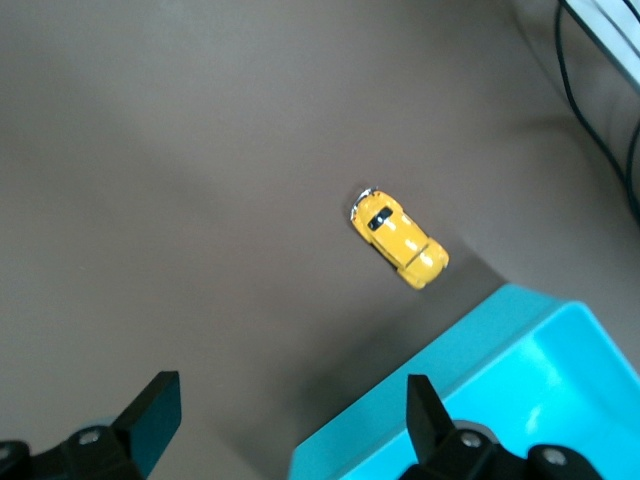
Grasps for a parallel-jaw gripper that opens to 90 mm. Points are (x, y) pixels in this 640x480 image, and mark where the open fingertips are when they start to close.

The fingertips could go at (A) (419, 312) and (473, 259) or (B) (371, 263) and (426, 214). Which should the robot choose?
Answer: B

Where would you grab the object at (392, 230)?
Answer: [[375, 261], [421, 214]]

